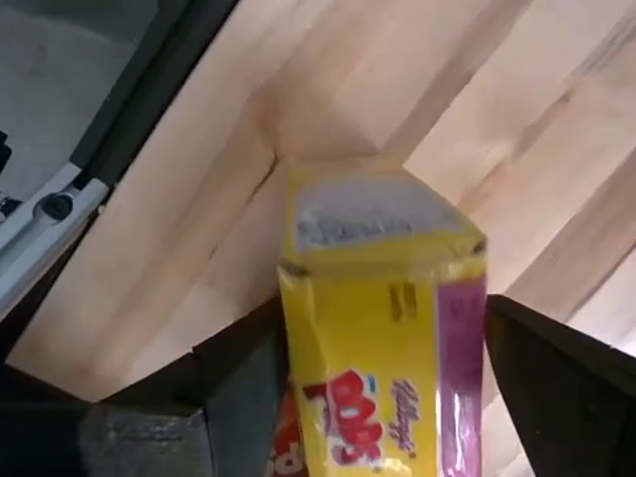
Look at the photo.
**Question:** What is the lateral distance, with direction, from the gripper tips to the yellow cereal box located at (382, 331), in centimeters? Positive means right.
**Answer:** -0.5

